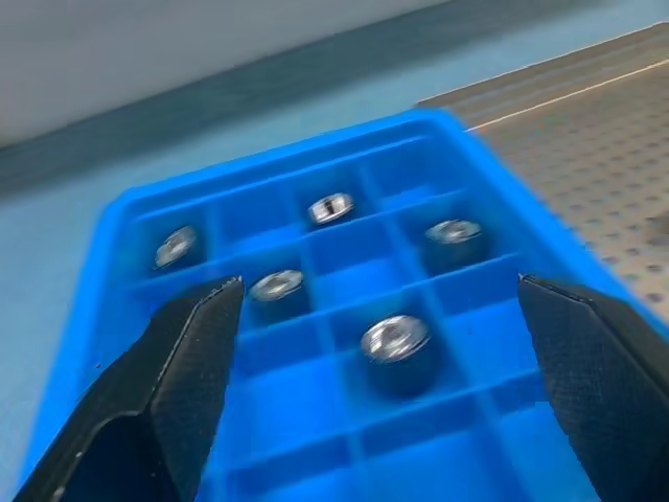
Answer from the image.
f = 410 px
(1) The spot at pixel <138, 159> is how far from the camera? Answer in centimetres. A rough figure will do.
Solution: In this image, the depth of the spot at pixel <138, 159> is roughly 42 cm.
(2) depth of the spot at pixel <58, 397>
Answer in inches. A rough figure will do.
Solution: The depth of the spot at pixel <58, 397> is 6 in.
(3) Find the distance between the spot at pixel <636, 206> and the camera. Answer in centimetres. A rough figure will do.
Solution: The distance between the lens and the spot at pixel <636, 206> is 27 cm.
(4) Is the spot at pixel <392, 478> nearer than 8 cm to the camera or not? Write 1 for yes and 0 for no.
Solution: 0
